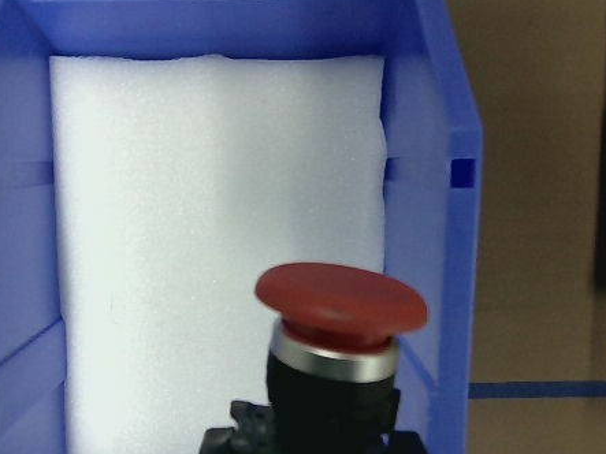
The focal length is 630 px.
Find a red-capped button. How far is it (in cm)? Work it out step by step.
Pixel: (333, 305)
Edge pixels: (256, 294), (426, 322)
Apparent size = √((426 - 256)² + (322 - 294)²) = 172 px
Actual size ≈ 3.7 cm
Depth = focal length · actual size / apparent size = 630 · 3.7 / 172 = 13.6 cm
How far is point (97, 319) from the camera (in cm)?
34.1
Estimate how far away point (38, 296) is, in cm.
31.3
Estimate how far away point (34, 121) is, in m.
0.31
